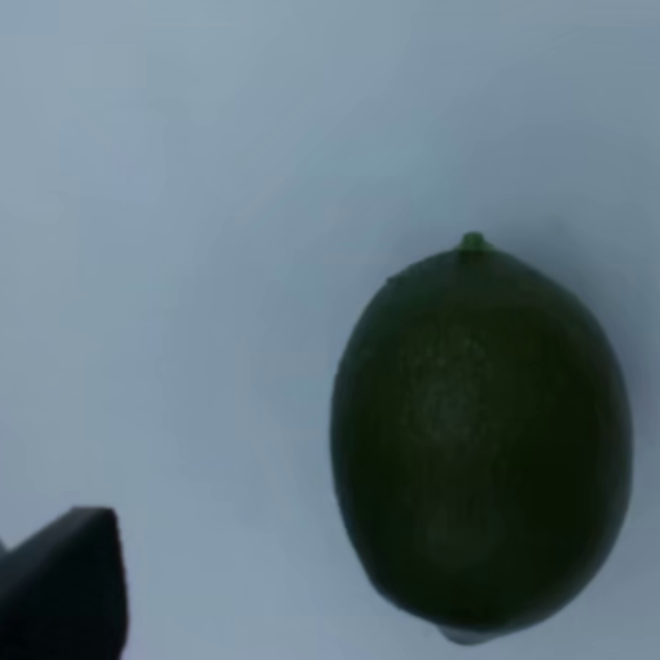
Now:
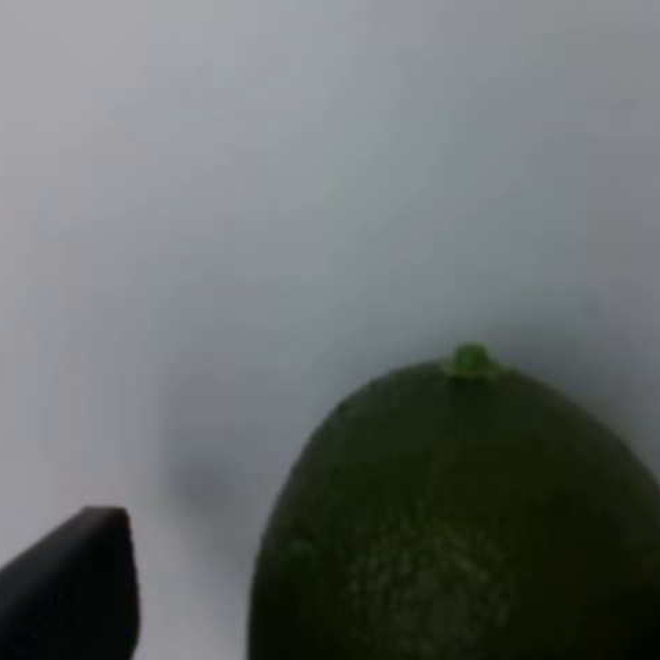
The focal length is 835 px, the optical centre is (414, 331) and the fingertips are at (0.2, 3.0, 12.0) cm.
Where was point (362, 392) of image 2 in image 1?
[403, 269]
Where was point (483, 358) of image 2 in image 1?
[481, 240]
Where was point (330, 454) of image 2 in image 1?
[384, 298]
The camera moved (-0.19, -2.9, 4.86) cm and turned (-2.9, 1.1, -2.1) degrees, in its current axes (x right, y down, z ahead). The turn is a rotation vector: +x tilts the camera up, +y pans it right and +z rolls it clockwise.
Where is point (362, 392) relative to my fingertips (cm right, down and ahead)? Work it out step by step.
Match in image 1: (403, 269)
Lens distortion: small
Without the rotation = (403, 269) rotated by (2.9, -1.1, 2.1) degrees = (390, 226)
Shift in y = 226 − 392 = -166 px
Pixels from centre = 226 − 331 = -105 px
Depth = (focal length × move down − pixels from centre × move ahead) ÷ shift = (835 × (-2.9) − (-105) × 4.86) ÷ (-166) = (-2421.5 − (-510.3)) ÷ (-166) = -1911.2 ÷ (-166) = 11.5 cm
Right of the camera = (x − centre x) × depth ÷ focal length = (362 − 414) × 11.5 ÷ 835 = -0.7 cm
Down from the camera = (y − centre y) × depth ÷ focal length = (392 − 331) × 11.5 ÷ 835 = 0.8 cm
Offset = (right, down, depth) − fingertips = (-0.7, 0.8, 11.5) − (0.2, 3.0, 12.0) = (-0.9, -2.2, -0.5) cm
Would closing now pinch that exact spot? no
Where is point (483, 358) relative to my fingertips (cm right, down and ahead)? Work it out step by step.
Match in image 1: (481, 240)
Lens distortion: small
Without the rotation = (481, 240) rotated by (2.9, -1.1, 2.1) degrees = (469, 199)
Shift in y = 199 − 358 = -159 px
Pixels from centre = 199 − 331 = -132 px
Depth = (focal length × move down − pixels from centre × move ahead) ÷ shift = (835 × (-2.9) − (-132) × 4.86) ÷ (-159) = (-2421.5 − (-641.52)) ÷ (-159) = -1779.98 ÷ (-159) = 11.2 cm
Right of the camera = (x − centre x) × depth ÷ focal length = (483 − 414) × 11.2 ÷ 835 = 0.9 cm
Down from the camera = (y − centre y) × depth ÷ focal length = (358 − 331) × 11.2 ÷ 835 = 0.4 cm
Offset = (right, down, depth) − fingertips = (0.9, 0.4, 11.2) − (0.2, 3.0, 12.0) = (0.7, -2.6, -0.8) cm
Would closing now pinch that exact spot? no
